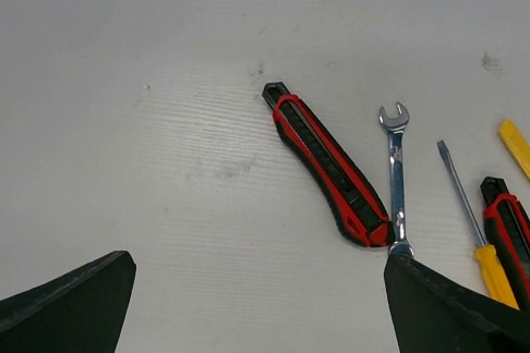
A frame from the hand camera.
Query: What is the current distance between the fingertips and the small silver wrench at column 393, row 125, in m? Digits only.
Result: 0.243
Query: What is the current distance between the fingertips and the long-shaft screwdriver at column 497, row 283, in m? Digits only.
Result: 0.257
